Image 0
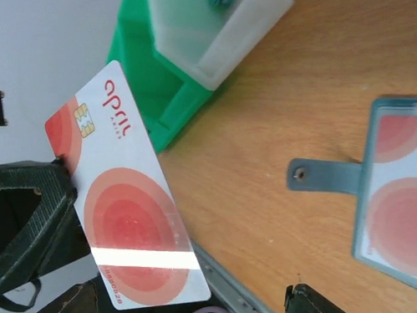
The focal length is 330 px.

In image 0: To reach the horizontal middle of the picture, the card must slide right.
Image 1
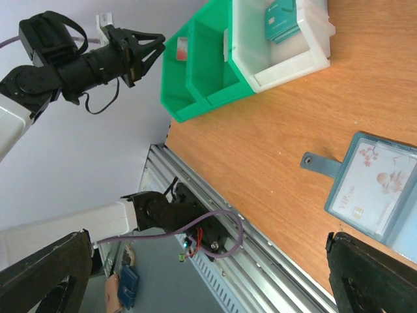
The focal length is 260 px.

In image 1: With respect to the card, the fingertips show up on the left side of the frame.
